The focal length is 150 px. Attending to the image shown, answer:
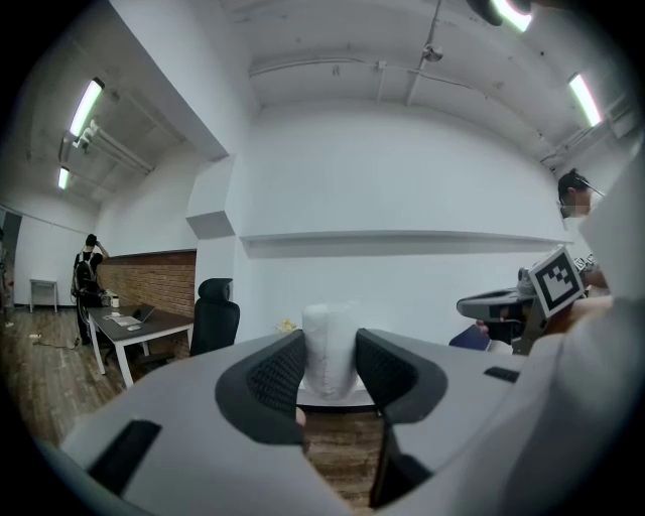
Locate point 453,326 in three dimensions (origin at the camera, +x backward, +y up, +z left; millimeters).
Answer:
(-989, -573, -1074)

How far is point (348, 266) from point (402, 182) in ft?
2.493

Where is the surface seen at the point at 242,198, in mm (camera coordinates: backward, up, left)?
(-1052, 465, 639)

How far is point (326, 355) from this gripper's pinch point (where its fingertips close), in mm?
22

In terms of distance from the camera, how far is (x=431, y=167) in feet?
3.324

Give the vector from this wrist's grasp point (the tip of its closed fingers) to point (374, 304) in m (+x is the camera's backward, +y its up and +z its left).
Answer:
(-0.950, -0.292, -0.356)

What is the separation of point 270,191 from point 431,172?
1.307 m

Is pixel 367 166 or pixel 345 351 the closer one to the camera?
pixel 345 351

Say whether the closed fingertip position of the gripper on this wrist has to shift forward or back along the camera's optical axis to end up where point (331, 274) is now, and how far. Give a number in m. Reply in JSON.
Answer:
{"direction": "forward", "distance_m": 0.996}

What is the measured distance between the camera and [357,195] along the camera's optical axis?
101.0 centimetres

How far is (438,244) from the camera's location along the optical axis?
1087mm

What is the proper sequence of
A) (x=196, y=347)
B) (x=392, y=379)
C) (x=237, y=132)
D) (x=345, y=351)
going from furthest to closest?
(x=237, y=132), (x=196, y=347), (x=345, y=351), (x=392, y=379)

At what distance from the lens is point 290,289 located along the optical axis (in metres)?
1.107

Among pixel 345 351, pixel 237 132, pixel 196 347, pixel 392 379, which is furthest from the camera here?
pixel 237 132

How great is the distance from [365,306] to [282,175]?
117.1 cm

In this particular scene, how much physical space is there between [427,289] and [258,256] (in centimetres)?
136.3

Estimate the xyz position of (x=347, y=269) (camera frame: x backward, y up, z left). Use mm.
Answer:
(-1105, -86, -164)

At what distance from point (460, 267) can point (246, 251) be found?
1777mm

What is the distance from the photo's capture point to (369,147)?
41.93 inches

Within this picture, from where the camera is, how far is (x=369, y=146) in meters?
1.066

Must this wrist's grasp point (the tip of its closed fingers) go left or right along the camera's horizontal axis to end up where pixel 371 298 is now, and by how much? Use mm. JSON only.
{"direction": "right", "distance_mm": 333}

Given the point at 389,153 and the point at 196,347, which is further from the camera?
the point at 389,153

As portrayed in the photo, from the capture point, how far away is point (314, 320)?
0.100 metres

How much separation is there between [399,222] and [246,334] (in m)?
1.399

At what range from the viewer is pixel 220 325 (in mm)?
769

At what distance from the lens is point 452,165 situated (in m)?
1.008
